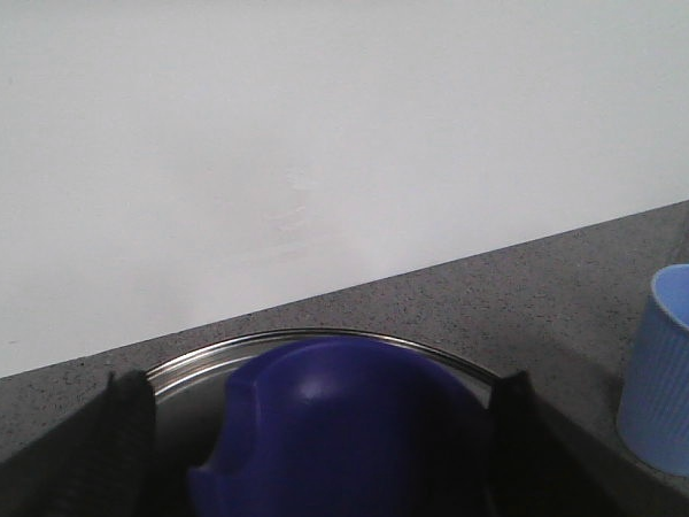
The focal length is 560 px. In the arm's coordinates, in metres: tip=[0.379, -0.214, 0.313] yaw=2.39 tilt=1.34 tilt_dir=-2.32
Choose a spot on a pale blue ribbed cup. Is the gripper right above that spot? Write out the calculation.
Pale blue ribbed cup: at (653, 416)
Spot straight below the gripper: (322, 420)
Offset right in the image: about 0.194 m
Offset up in the image: about 0.138 m
Image right, in the arm's axes = (cos(yaw), sin(yaw)) = (cos(2.39), sin(2.39)) = (-0.731, 0.683)
Image up, in the arm's axes = (-sin(yaw), cos(yaw)) = (-0.683, -0.731)
Move = offset right * image right + offset up * image up = 0.194 * (-0.731, 0.683) + 0.138 * (-0.683, -0.731) = (-0.236, 0.032) m
Goal = tip + move = (0.379, -0.214) + (-0.236, 0.032) = (0.143, -0.182) m
Distance to move = sqrt((-0.236)^2 + 0.032^2) = 0.238 m
Lined up (within 0.02 m)? 0.238 >= 0.02, so no
